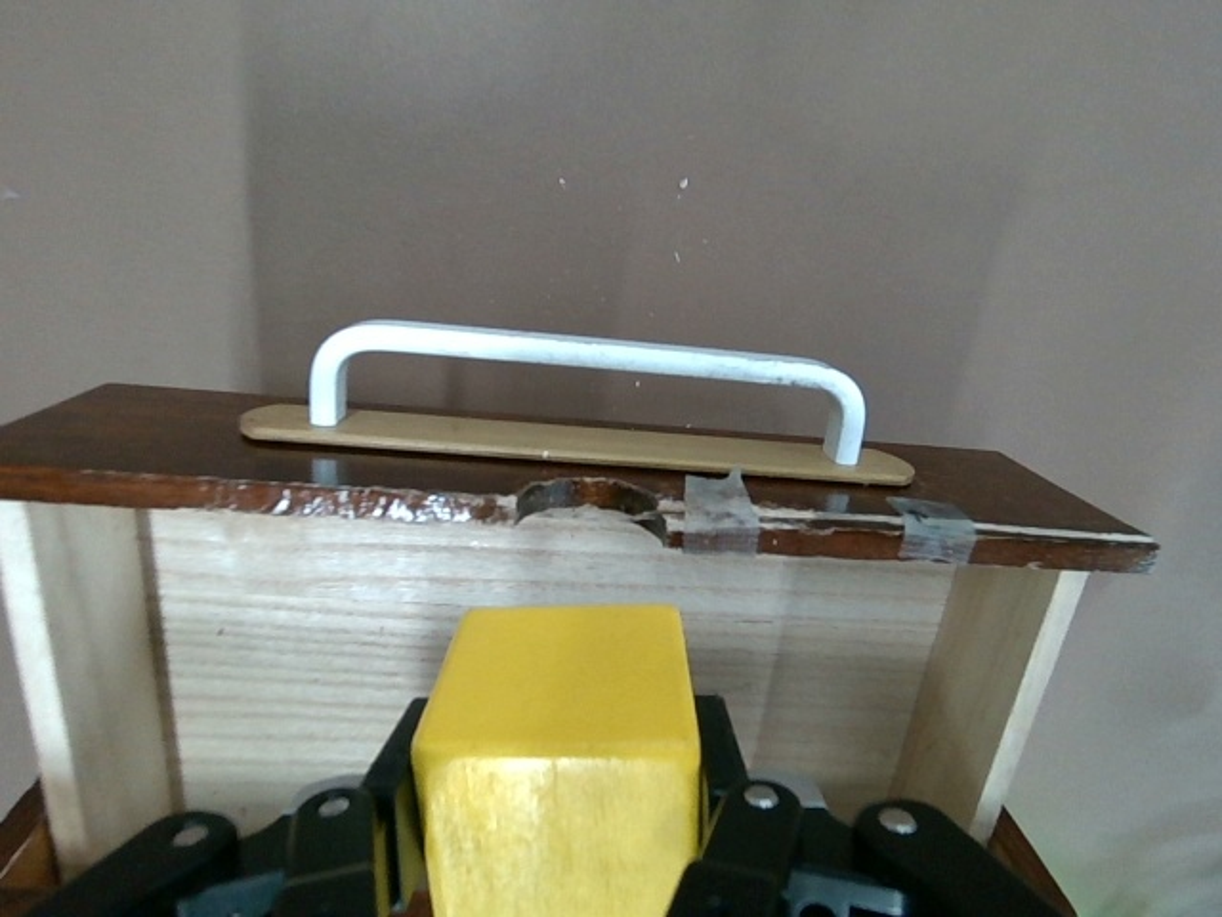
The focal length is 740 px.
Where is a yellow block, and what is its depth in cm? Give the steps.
Pixel: (558, 736)
Edge pixels: (413, 761), (697, 761)
Size in the image = 697 − 413 = 284 px
Actual size ≈ 4.8 cm
Distance = focal length × actual size ÷ size in the image = 740 × 4.8 ÷ 284 = 12.5 cm
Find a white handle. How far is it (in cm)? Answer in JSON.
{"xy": [422, 339], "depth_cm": 21.0}
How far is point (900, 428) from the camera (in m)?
0.40
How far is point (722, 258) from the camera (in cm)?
35.2
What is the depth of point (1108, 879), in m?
0.55
